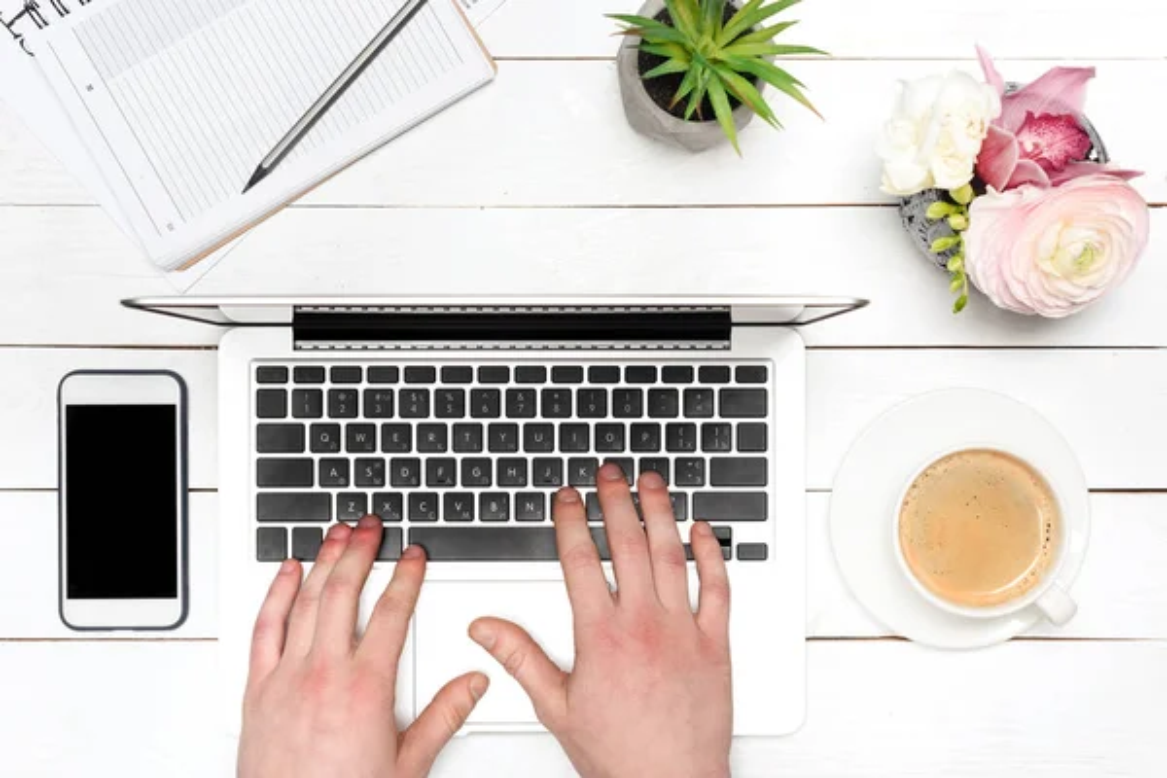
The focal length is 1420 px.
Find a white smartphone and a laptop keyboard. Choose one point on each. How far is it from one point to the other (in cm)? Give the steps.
White smartphone: pixel (123, 500), depth ≈ 77.7 cm
Laptop keyboard: pixel (502, 452), depth ≈ 75.4 cm
Offset in the image plane ≈ 21.1 cm
Depth offset = 77.7 - 75.4 = 2.3 cm
Total distance = √(offset in the image plane² + depth offset²) = √(21.1² + 2.3²) = 21.2 cm
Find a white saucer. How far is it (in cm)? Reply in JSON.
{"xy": [901, 463], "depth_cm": 78.2}
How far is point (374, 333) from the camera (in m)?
0.74
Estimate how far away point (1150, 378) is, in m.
0.80
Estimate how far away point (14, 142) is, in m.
0.78
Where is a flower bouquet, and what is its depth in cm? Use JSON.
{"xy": [1014, 189], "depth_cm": 71.7}
